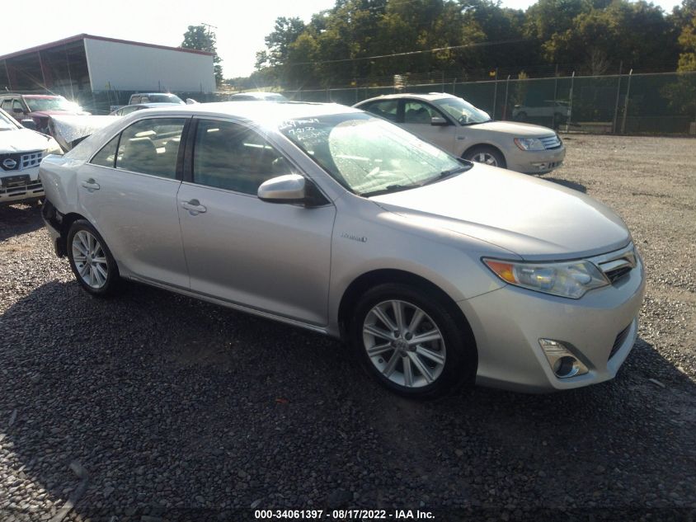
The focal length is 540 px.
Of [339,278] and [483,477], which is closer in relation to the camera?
[483,477]

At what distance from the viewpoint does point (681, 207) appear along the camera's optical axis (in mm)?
7641

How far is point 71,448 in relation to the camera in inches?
110

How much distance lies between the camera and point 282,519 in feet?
7.62

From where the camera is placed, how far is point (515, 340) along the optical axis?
2.63 metres

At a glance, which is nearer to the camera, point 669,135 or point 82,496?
point 82,496

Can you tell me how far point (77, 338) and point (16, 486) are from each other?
1603 millimetres

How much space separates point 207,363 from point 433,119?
740 centimetres

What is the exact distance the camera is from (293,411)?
3067 mm

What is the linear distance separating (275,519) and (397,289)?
1.26 metres

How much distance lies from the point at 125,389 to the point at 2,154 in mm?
5832

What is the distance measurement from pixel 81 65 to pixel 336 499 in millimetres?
44538

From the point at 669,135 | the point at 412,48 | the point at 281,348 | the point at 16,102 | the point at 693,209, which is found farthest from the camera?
the point at 412,48

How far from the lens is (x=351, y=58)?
49.1 metres

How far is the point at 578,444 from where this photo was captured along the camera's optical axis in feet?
8.93

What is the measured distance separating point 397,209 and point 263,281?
3.30ft

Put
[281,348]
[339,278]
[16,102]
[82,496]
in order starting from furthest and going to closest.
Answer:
1. [16,102]
2. [281,348]
3. [339,278]
4. [82,496]

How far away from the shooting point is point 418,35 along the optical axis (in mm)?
49182

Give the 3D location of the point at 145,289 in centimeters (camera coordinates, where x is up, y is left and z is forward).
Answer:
(-26, 184, 490)

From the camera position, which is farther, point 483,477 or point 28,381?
point 28,381

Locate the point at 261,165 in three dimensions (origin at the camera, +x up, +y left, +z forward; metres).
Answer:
(0.62, 0.57, 3.50)

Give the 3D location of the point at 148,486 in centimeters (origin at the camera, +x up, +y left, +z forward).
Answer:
(-105, 93, 251)

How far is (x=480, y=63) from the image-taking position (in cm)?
4749
